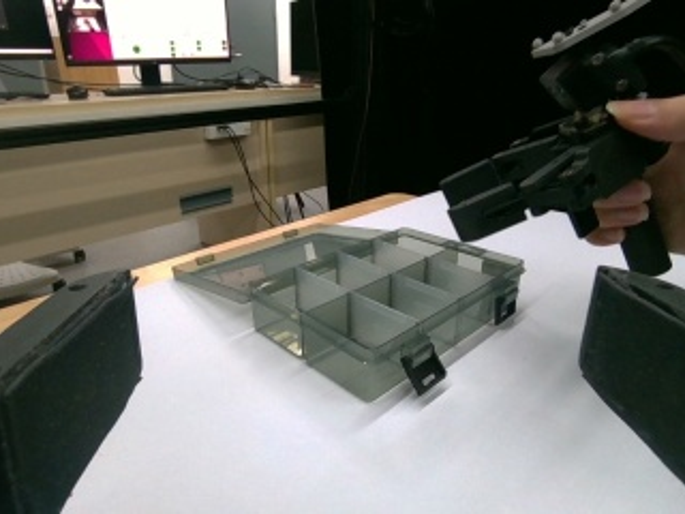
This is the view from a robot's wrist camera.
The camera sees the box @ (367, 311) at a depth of 33 cm.
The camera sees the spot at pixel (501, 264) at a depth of 40 cm.
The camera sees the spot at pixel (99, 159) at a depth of 130 cm.
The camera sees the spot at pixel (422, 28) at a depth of 130 cm.
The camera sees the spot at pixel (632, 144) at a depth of 27 cm.
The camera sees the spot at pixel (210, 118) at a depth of 131 cm.
